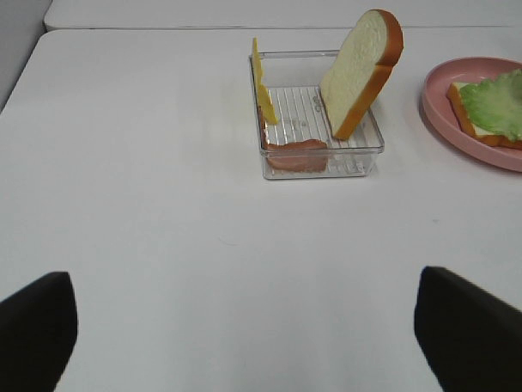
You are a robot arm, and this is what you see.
What is the forward (approach-axis) distance from the jaw tips to the bread slice @ (372, 47) (centimeters)? Leave out the unit. Answer: 38.4
how far to strafe and how far to raise or lower to aim at the bread slice @ (372, 47)
Report lengths in centimeters. Leave out the unit. Use signs: + is right and up. Answer: 14.3, 5.0
